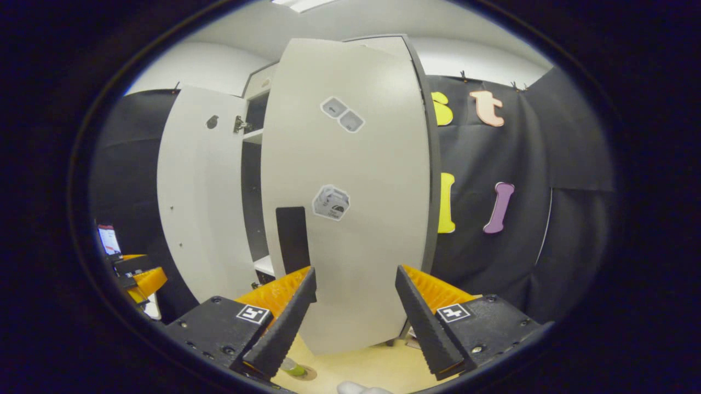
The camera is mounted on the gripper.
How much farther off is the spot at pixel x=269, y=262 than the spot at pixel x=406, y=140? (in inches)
9.7 inches

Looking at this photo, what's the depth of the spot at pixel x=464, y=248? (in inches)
27.5 inches

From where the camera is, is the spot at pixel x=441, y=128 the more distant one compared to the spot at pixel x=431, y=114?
Yep

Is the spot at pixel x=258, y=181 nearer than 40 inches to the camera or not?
Yep

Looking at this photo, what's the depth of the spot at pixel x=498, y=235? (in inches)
24.7 inches

